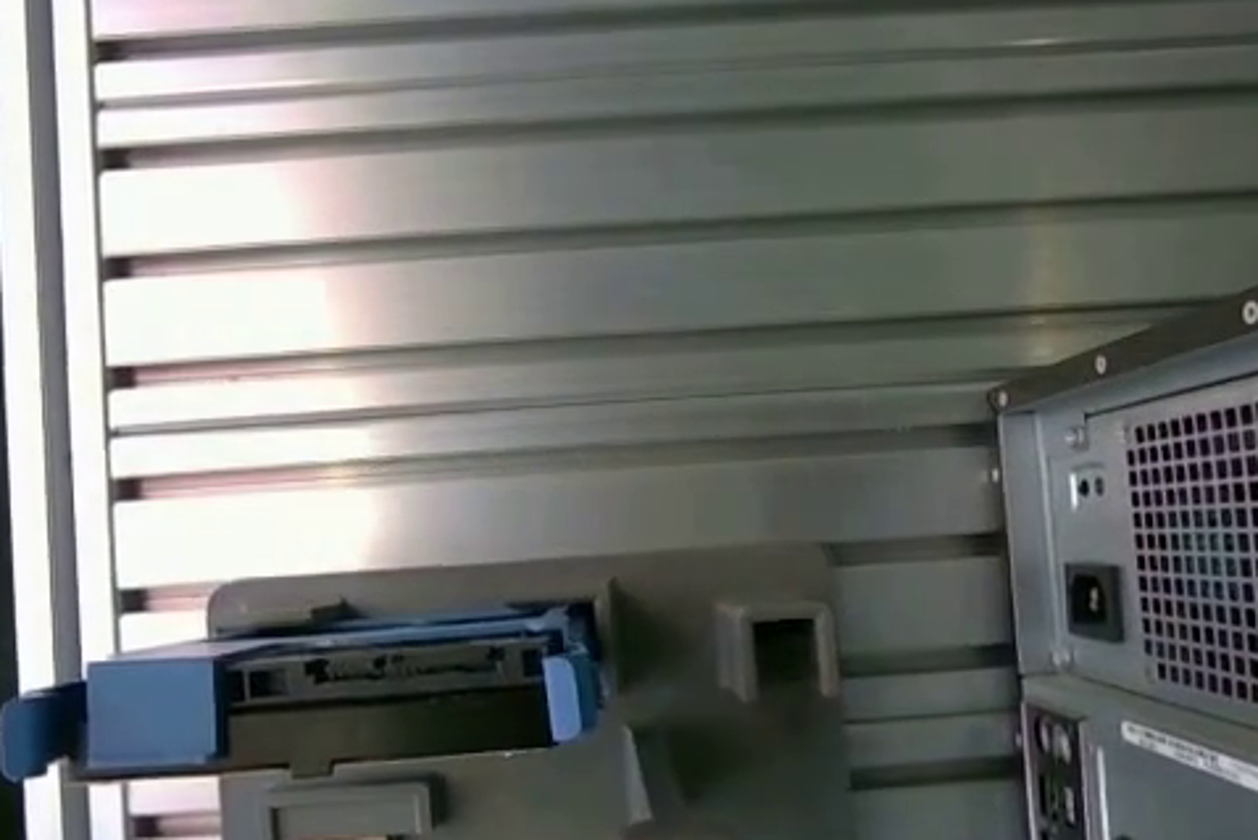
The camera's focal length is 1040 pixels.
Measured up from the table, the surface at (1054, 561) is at 1.7cm.
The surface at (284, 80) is 0.0cm above the table.
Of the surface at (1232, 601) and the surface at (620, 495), the surface at (1232, 601) is higher.
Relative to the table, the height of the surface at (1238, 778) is 13.2cm.
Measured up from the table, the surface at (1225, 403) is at 11.7cm.
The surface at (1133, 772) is 8.4cm above the table.
